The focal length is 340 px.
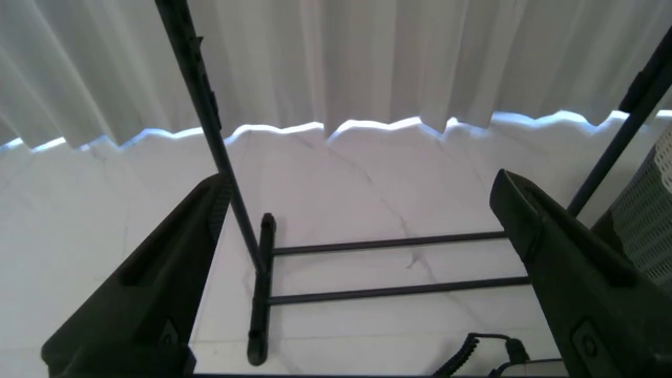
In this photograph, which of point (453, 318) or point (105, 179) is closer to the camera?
point (453, 318)

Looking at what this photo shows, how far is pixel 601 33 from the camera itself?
1.120 m

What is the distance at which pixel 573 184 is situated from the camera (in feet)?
3.553

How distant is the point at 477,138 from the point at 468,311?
724mm

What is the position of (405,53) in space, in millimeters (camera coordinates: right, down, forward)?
(242, -466, 1154)

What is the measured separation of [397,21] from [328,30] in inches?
8.74

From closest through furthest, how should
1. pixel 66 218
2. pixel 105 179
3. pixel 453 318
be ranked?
pixel 453 318 < pixel 66 218 < pixel 105 179

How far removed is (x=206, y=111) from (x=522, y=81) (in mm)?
1192

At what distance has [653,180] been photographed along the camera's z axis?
2.096ft

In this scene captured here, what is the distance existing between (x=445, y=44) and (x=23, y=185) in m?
1.511

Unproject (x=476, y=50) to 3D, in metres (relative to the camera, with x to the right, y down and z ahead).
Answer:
(0.473, -0.464, 1.130)

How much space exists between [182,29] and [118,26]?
92.2 cm

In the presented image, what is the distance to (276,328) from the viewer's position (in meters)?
0.782

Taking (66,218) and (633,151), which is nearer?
(66,218)

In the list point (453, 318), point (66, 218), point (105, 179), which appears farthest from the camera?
point (105, 179)

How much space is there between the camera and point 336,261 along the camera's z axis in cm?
90.4

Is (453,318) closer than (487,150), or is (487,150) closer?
(453,318)

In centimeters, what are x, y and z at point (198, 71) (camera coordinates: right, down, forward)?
(-16.4, -14.3, 41.0)

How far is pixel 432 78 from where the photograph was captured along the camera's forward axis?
1.206m

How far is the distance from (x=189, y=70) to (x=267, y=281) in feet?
1.864

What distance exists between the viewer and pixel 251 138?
1.325m

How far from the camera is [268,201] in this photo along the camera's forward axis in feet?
3.536

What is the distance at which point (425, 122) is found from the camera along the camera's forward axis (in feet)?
4.344
